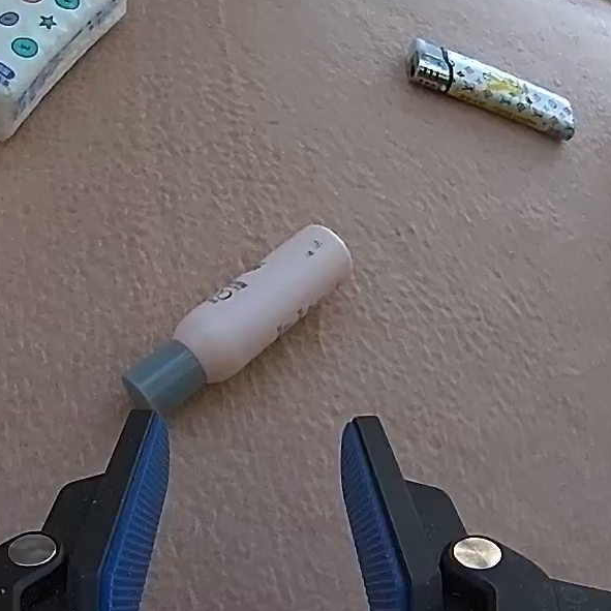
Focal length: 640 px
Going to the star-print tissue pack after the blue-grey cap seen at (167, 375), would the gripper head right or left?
left

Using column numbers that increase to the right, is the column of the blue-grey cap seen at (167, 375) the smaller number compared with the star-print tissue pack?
no

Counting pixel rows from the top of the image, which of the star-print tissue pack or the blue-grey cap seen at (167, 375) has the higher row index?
the blue-grey cap

